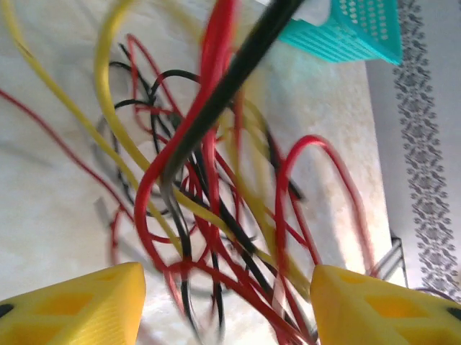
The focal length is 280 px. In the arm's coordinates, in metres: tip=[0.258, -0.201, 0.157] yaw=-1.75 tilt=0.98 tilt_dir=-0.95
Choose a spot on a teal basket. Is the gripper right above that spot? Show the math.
Teal basket: at (361, 30)
Going straight down, the gripper lands at: (76, 251)
Error right in the image ≈ 0.240 m
Error up in the image ≈ 0.239 m
Image right, in the arm's axes = (cos(yaw), sin(yaw)) = (cos(-1.75), sin(-1.75)) = (-0.178, -0.984)
Image up, in the arm's axes = (-sin(yaw), cos(yaw)) = (0.984, -0.178)
Move = error right * image right + error up * image up = 0.240 * (-0.178, -0.984) + 0.239 * (0.984, -0.178) = (0.192, -0.279) m
New position = tip + move = (0.258, -0.201) + (0.192, -0.279) = (0.450, -0.480) m
Distance to move = sqrt(0.192^2 + (-0.279)^2) = 0.339 m
Lined up (within 0.02 m)? 0.339 >= 0.02, so no
